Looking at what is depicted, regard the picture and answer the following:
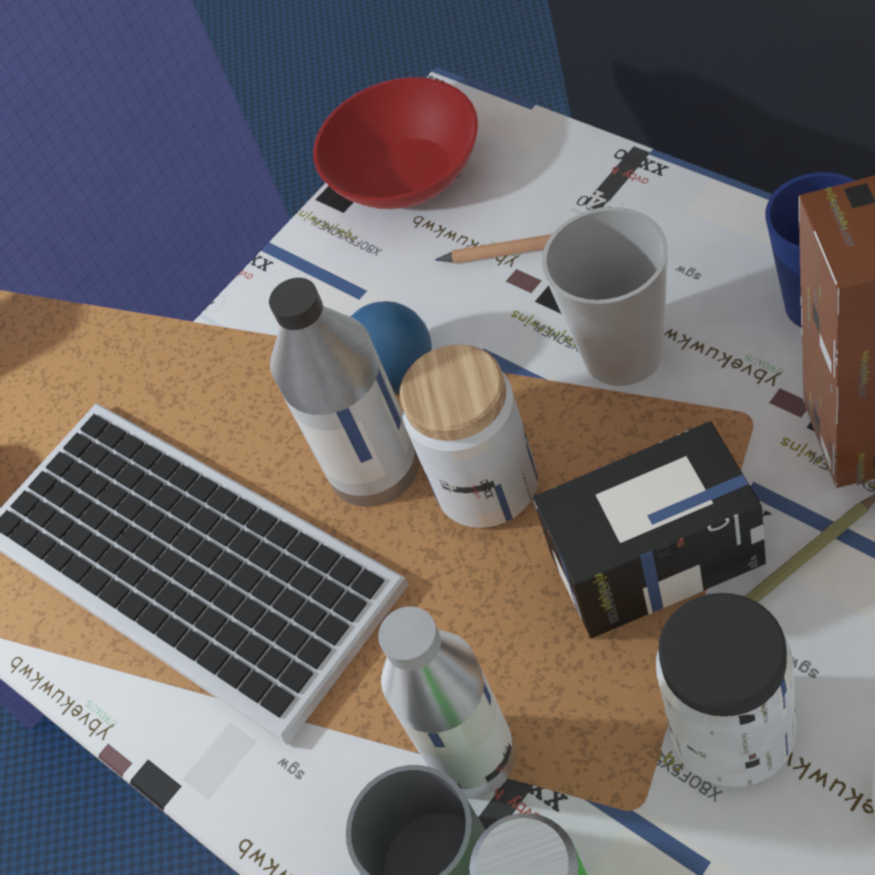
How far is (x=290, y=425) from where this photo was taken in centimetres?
103.1

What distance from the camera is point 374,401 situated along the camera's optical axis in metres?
0.90

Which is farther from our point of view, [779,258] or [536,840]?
[779,258]

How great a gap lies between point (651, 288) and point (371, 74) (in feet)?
4.79

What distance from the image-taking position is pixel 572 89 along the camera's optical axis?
140.5cm

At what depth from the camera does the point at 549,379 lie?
1.00 metres

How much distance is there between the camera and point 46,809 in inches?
65.34

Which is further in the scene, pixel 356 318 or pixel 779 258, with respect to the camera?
pixel 356 318

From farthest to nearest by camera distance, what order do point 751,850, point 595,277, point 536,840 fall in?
1. point 595,277
2. point 751,850
3. point 536,840

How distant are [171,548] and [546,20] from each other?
1.50 metres

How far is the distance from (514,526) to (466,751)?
195 mm

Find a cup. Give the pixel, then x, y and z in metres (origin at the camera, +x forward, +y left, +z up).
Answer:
(608, 270), at (0.977, -0.118, 0.115)

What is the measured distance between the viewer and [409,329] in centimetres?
98.2

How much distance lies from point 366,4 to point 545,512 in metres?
1.69

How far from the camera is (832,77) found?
3.813 ft

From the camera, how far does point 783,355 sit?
0.97 m

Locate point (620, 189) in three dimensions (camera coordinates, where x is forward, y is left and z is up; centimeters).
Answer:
(108.9, -14.1, 19.0)

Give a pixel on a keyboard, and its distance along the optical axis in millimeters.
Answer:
(198, 569), 959 millimeters

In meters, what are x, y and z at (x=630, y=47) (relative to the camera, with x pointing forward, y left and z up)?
(1.298, -0.177, 0.357)
